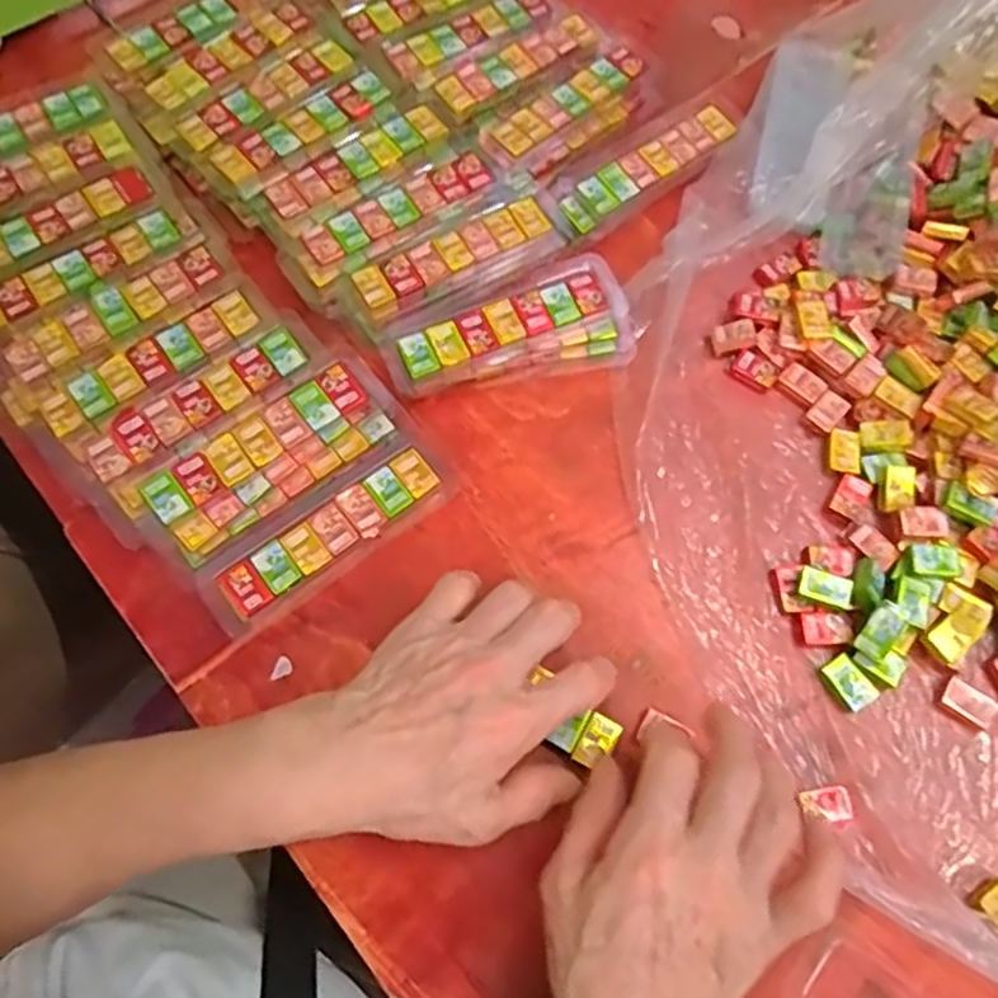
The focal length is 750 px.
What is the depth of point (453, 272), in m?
0.43
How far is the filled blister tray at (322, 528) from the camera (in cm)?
39.2
